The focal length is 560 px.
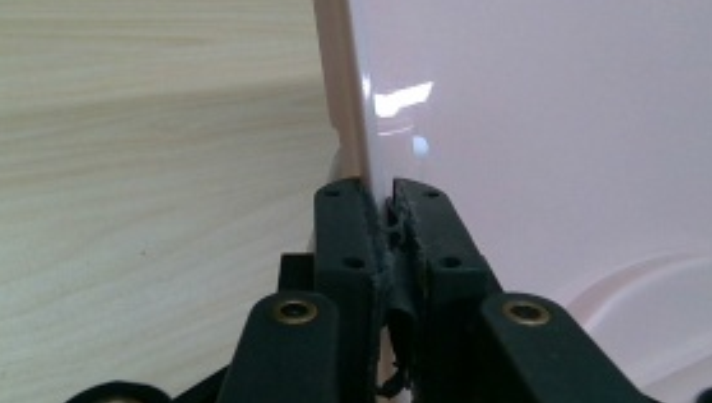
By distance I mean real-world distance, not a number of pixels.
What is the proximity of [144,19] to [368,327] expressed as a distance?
30.3 centimetres

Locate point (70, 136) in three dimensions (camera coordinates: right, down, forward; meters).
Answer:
(-0.141, -0.032, 0.265)

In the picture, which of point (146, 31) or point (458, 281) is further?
point (146, 31)

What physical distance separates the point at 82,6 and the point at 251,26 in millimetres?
100

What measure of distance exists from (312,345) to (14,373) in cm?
19.1

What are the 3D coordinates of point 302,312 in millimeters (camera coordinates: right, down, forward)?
(-7, 15, 75)

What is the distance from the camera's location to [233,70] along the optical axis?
328 millimetres

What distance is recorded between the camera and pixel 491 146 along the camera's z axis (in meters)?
0.193

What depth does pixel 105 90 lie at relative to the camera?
0.942 feet

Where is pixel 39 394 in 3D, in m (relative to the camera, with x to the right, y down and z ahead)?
(-0.120, 0.073, 0.203)

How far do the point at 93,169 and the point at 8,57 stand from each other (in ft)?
0.267

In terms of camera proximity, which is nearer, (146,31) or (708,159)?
(708,159)

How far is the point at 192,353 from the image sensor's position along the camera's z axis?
231 mm

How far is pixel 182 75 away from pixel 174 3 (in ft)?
0.201

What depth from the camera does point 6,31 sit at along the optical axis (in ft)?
0.932

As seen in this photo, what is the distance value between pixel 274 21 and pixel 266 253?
0.570 ft

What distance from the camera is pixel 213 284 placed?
251 mm

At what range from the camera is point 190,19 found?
0.338m

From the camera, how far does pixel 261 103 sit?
322mm

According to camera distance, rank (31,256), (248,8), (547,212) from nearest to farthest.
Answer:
1. (547,212)
2. (31,256)
3. (248,8)

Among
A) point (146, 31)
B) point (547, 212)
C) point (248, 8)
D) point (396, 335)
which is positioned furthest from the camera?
point (248, 8)

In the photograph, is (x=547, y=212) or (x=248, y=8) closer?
(x=547, y=212)

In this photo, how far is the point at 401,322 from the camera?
8.7 cm
